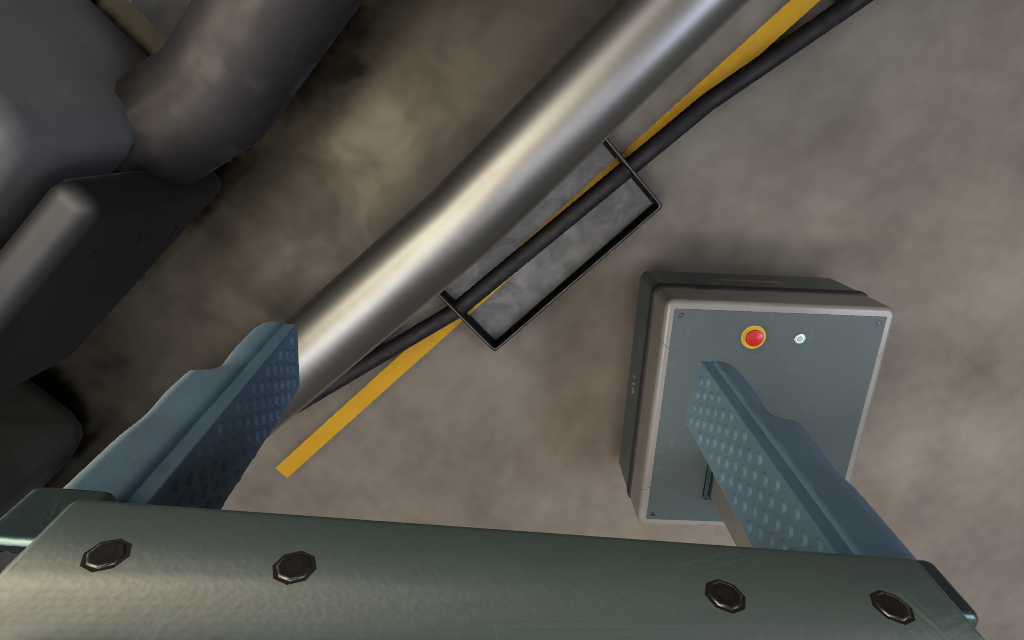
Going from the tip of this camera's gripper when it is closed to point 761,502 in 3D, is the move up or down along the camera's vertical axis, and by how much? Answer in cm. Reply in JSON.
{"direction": "down", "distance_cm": 2.3}

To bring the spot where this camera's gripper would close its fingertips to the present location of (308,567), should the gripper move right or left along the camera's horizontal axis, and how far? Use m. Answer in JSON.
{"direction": "left", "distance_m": 0.019}

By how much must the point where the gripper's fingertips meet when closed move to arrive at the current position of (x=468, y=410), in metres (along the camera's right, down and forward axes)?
(-0.106, 0.212, 1.286)

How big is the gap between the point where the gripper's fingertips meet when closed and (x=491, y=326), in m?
1.208

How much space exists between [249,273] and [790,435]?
1.426ft

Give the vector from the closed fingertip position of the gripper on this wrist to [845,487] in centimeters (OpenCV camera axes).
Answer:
(6.9, 1.8, -5.1)

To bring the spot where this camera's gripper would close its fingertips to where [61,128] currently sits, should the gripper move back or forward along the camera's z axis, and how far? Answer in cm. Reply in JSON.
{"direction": "forward", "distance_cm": 11.0}

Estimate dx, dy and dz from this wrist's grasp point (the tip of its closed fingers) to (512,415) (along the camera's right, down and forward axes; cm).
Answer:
(0.5, 22.6, 129.0)

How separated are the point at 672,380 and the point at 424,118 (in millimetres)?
853

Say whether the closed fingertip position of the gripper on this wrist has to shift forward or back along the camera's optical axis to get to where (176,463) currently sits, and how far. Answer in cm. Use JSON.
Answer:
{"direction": "back", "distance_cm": 6.4}

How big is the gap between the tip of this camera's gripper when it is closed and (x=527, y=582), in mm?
97

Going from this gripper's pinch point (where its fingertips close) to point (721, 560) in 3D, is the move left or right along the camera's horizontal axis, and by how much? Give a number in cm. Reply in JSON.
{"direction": "right", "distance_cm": 3.1}

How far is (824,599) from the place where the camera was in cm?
7.0

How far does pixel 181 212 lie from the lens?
14.73 inches

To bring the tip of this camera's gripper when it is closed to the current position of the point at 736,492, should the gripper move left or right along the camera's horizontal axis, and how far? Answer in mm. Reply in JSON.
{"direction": "right", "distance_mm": 55}

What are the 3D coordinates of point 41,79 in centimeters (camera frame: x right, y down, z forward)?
(-22.7, -11.6, 27.8)

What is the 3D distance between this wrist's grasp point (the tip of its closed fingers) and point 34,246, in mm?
264

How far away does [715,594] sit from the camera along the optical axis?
0.068 m

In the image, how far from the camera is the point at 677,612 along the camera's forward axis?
0.066 meters

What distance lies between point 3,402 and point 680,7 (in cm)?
56.0
